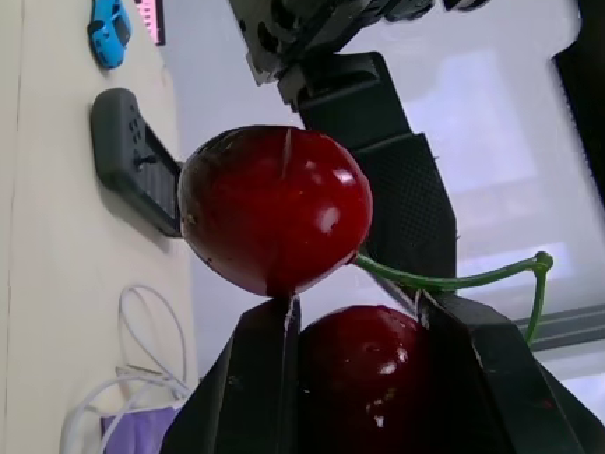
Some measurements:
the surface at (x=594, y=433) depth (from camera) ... 2.3 inches
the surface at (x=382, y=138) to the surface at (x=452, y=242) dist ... 1.2 inches
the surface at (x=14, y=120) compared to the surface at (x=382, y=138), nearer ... the surface at (x=382, y=138)
